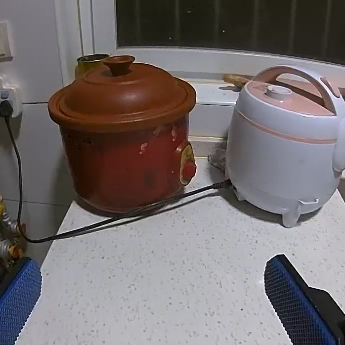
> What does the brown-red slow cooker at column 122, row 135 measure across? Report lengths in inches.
That'd be about 8 in.
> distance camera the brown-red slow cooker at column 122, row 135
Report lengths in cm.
About 40 cm from the camera.
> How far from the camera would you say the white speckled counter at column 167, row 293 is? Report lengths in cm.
It's roughly 38 cm from the lens.
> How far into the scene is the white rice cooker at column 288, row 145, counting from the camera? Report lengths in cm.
Its depth is about 39 cm.
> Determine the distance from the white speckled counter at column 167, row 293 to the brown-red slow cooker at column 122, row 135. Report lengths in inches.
I'd say 9 in.
